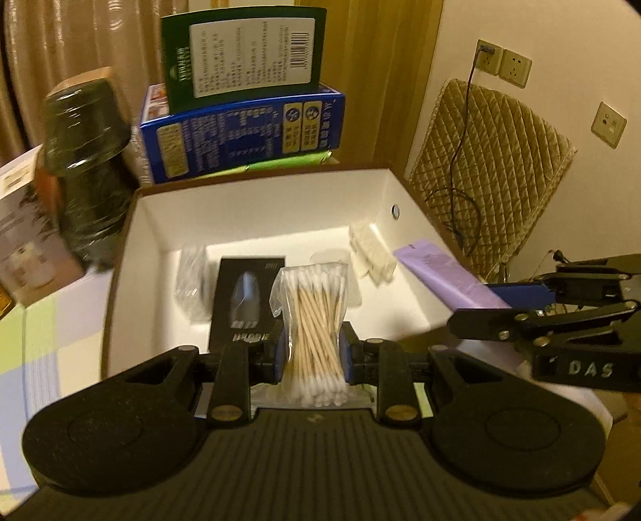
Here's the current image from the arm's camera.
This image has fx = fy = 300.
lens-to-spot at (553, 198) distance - 61.1 cm
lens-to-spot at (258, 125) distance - 35.9 cm
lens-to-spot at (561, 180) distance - 56.7 cm
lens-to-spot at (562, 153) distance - 50.3 cm
